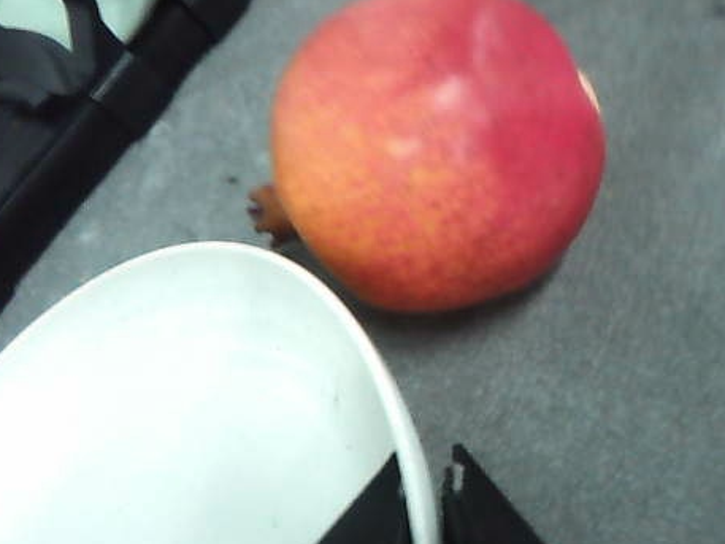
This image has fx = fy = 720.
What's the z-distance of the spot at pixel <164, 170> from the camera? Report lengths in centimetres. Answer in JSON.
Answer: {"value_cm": 27.8}
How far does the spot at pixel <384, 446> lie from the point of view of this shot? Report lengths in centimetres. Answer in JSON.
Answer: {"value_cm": 13.6}
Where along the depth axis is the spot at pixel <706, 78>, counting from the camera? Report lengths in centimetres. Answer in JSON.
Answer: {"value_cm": 20.6}
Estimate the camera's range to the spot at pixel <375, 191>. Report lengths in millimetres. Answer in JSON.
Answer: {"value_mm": 148}
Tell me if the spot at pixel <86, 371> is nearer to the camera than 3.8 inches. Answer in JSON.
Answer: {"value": false}
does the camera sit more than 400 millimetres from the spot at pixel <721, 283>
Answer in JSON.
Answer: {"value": false}
